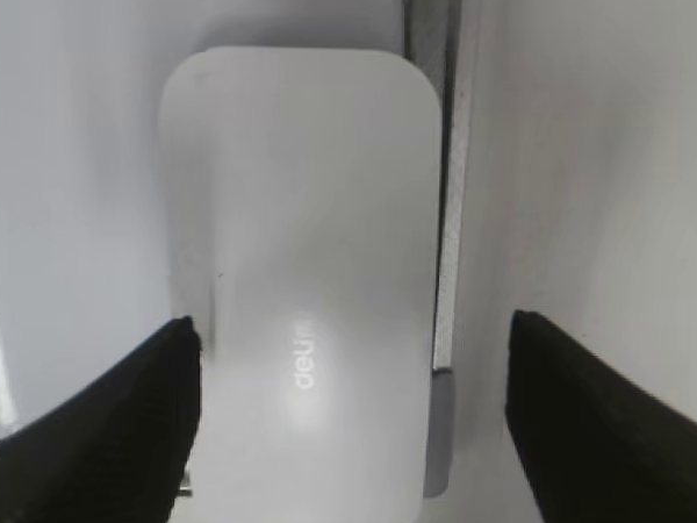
Looking at the spot at pixel x=399, y=202 and the spot at pixel x=116, y=206, the camera sits closer to the spot at pixel x=399, y=202.
From the lens, the eraser located at x=309, y=258 is about 13.6 cm away.
The depth at the spot at pixel x=270, y=43 is 14.7 cm.
From the lens, the spot at pixel x=320, y=374 is about 14.5 cm away.
The estimated depth of the spot at pixel x=392, y=19 from the camera is 14.5 cm.
The spot at pixel x=529, y=110 has a depth from the camera of 16.1 cm.
The distance from the camera to the spot at pixel x=352, y=374 is 14.6 cm.
